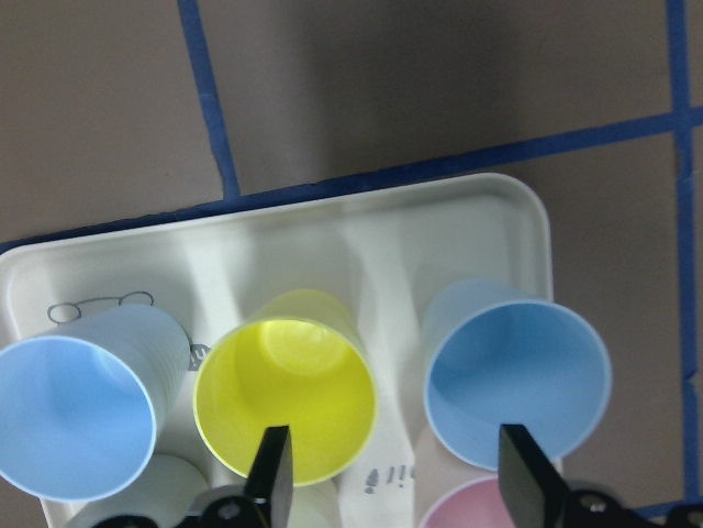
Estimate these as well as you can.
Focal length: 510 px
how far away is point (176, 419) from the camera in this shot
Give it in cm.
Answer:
29.1 cm.
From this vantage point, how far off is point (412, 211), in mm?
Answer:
269 mm.
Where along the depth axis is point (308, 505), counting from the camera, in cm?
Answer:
24.8 cm.
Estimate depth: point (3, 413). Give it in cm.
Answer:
21.4 cm.
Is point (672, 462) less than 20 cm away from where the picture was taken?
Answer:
No.
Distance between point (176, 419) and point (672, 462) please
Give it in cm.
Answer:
30.1 cm.
